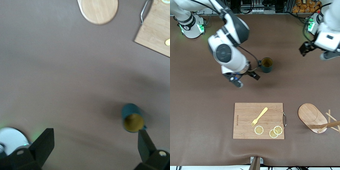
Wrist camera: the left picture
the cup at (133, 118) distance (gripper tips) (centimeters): 44.9
